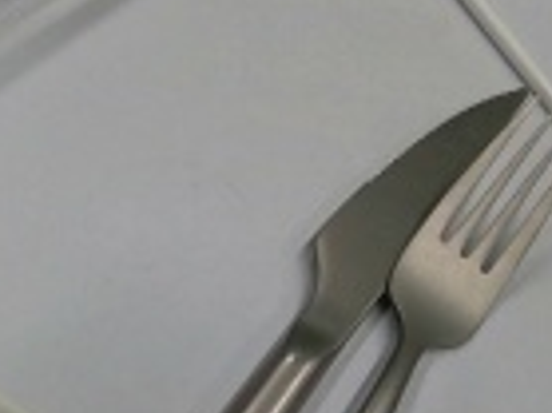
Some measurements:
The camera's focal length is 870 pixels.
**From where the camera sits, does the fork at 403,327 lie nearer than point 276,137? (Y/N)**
Y

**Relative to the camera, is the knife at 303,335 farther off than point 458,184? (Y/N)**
N

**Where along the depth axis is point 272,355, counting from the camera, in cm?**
approx. 17.7cm

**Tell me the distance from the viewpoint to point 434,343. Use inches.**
approx. 7.3in

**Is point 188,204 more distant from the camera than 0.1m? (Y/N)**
Y

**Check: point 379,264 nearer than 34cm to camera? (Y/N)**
Y

